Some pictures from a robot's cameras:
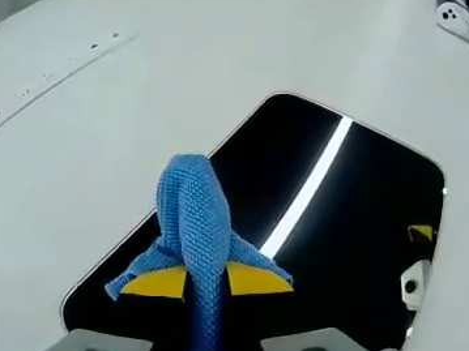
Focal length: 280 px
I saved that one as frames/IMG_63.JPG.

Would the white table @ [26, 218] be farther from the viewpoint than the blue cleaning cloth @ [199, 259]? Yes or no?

Yes

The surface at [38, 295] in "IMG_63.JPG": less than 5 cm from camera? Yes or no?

No

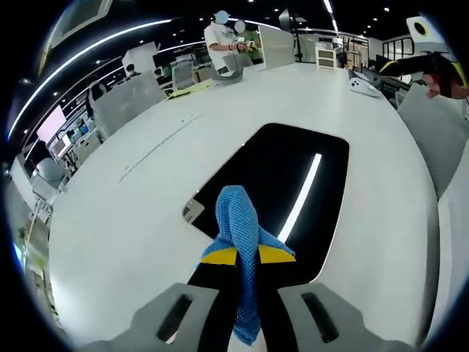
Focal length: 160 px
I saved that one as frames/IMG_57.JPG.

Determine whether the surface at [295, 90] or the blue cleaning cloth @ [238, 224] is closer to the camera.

The blue cleaning cloth @ [238, 224]

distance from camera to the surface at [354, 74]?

Approx. 45.0 cm

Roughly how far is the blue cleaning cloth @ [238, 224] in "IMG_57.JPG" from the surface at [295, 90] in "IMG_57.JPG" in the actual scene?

Approx. 50.0 cm

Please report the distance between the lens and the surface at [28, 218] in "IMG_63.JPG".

Approx. 15.2 cm

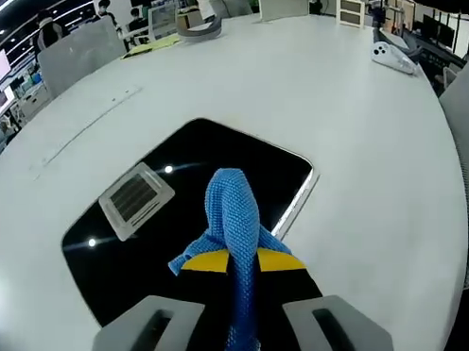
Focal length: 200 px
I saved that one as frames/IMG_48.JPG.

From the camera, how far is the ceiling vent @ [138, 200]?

Approx. 17.3 cm

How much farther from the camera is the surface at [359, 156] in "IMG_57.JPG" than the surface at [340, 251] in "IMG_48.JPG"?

6.2 cm

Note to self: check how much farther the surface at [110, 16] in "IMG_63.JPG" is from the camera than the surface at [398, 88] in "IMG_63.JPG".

Approx. 12.9 cm

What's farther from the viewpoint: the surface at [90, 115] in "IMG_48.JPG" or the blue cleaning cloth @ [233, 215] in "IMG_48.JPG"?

The surface at [90, 115] in "IMG_48.JPG"

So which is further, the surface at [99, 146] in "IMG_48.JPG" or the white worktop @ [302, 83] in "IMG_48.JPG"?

The white worktop @ [302, 83] in "IMG_48.JPG"

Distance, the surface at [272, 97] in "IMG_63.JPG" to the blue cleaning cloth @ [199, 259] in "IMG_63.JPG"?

Approx. 15.7 cm

